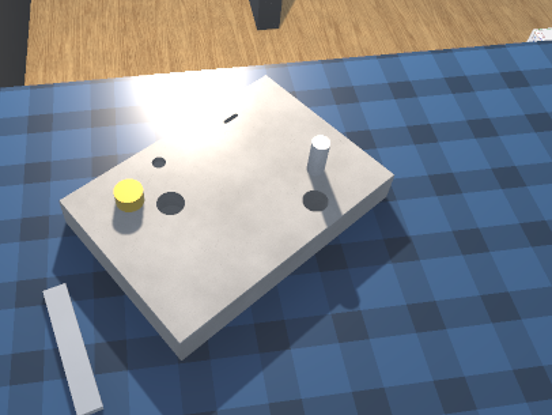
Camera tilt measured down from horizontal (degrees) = 55°
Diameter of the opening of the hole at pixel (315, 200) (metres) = 0.020 metres
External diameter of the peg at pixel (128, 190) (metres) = 0.022 metres
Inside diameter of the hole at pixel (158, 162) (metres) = 0.011 metres
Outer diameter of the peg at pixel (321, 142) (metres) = 0.014 metres
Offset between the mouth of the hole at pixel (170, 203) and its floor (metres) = 0.019 metres
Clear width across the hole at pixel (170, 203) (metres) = 0.022 metres
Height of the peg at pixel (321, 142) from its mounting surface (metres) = 0.033 metres
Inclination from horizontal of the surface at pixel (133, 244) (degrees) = 0°
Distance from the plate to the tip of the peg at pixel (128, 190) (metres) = 0.013 metres
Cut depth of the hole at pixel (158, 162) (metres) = 0.006 metres
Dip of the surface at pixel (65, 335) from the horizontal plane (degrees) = 0°
